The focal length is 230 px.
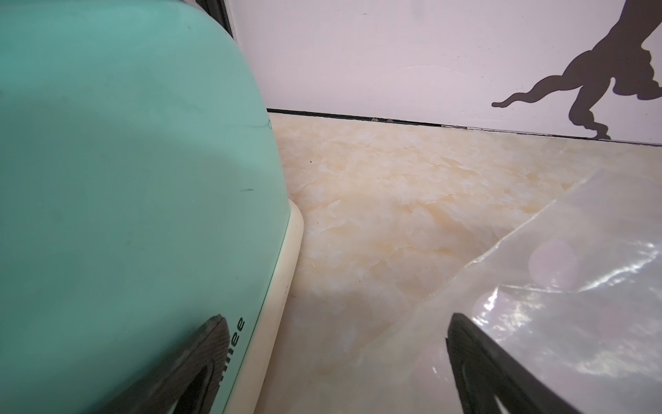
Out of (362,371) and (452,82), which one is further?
(452,82)

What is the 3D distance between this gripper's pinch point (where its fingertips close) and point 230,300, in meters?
0.055

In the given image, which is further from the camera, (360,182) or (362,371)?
(360,182)

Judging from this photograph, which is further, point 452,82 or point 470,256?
point 452,82

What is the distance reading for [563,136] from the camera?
1.298ft

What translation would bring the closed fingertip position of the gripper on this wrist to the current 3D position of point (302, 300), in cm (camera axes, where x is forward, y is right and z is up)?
(9.8, -2.6, -2.9)

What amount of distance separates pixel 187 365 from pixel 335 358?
11.9cm

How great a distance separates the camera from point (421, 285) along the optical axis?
20.1 centimetres

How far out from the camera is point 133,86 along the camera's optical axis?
2.51 inches

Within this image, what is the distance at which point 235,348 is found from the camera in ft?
0.404

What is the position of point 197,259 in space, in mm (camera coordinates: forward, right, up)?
(90, -53, -22)

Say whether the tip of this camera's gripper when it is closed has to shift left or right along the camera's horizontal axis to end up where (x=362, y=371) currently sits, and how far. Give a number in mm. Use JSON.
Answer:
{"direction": "right", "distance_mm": 20}

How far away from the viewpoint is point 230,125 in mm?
103

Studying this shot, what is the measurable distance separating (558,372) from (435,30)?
386 mm

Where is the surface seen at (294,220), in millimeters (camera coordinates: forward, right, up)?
(205, -34, -18)

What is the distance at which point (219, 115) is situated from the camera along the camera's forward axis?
9.6cm

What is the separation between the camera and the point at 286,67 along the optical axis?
0.404 metres

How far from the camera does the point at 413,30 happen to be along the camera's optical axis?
0.342m

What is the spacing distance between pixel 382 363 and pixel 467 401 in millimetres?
91

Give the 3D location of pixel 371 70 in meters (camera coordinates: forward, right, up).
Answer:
(0.385, 0.064, 0.200)

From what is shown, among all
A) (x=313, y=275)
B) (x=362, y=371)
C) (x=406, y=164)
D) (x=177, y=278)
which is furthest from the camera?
(x=406, y=164)

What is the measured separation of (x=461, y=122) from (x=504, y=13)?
145 millimetres

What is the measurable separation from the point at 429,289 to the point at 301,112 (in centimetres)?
36.6

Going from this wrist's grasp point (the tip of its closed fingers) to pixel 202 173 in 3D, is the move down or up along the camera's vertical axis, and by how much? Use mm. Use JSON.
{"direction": "up", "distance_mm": 60}

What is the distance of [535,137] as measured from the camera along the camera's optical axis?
0.364 metres

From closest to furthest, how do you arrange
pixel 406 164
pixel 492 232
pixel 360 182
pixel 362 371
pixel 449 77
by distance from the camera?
pixel 362 371 < pixel 492 232 < pixel 360 182 < pixel 406 164 < pixel 449 77
